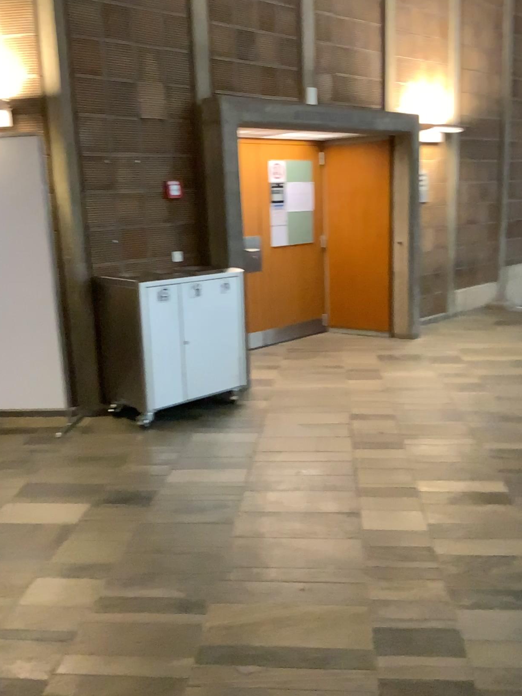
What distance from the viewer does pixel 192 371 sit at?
4.95 metres

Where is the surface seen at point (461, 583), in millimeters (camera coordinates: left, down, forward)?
(-786, 922, 2684)

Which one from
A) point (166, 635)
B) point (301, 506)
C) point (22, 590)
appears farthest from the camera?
point (301, 506)

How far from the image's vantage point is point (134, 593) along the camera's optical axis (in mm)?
2722

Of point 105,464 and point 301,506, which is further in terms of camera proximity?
point 105,464

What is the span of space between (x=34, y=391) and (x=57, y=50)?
2272 mm

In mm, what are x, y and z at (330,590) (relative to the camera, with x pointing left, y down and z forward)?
(-271, 944, 2684)

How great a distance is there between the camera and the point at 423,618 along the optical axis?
97.6 inches

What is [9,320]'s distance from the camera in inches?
182

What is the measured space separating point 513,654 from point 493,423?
238 cm

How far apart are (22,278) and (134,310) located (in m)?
0.76

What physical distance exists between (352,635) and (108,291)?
3.04 m

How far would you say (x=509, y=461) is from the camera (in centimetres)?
385

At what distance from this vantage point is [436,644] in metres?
2.34

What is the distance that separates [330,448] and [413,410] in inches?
37.3

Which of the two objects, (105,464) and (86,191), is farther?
(86,191)

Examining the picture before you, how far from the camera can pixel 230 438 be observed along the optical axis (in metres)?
4.41

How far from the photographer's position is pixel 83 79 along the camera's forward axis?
4.80 metres

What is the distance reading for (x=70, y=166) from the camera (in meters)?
4.62

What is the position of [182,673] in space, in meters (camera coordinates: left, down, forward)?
(0.26, 1.06, 2.26)

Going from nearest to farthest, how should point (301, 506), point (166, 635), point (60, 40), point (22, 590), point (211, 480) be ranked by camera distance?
point (166, 635) < point (22, 590) < point (301, 506) < point (211, 480) < point (60, 40)

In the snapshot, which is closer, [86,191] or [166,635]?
[166,635]

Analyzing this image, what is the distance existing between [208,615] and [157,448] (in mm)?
1817
